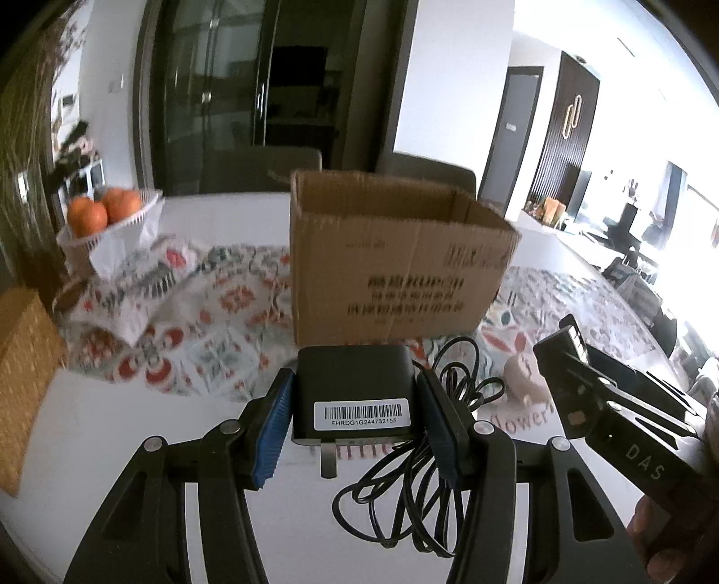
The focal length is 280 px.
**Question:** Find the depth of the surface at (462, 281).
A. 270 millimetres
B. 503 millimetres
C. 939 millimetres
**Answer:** A

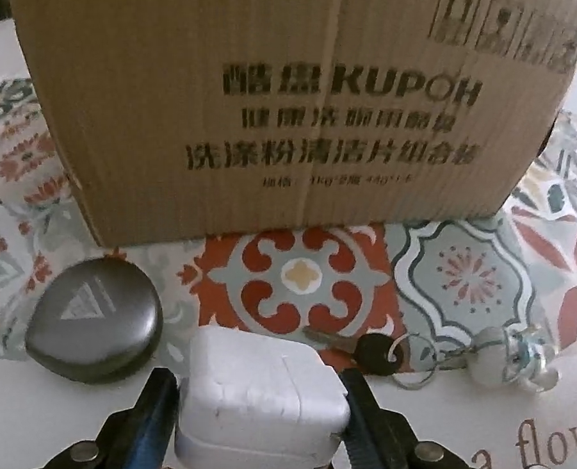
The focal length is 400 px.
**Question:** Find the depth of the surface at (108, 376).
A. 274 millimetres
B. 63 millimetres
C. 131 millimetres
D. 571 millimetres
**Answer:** C

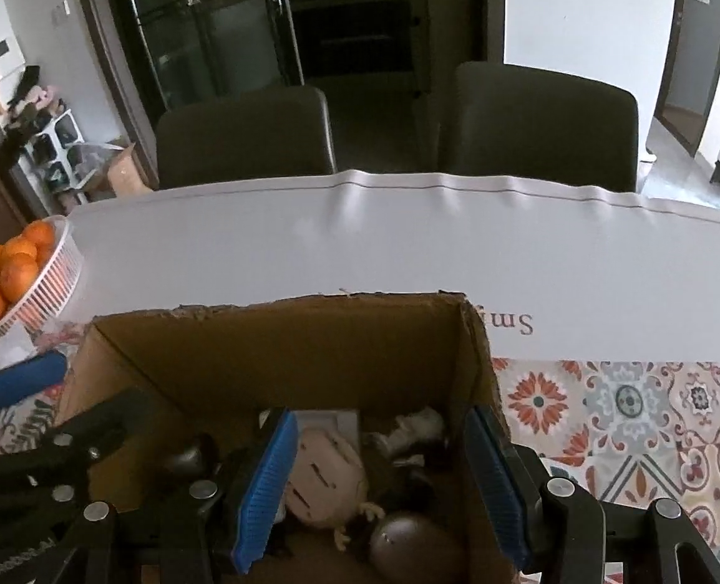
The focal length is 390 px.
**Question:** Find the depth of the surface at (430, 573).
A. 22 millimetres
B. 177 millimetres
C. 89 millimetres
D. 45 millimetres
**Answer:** B

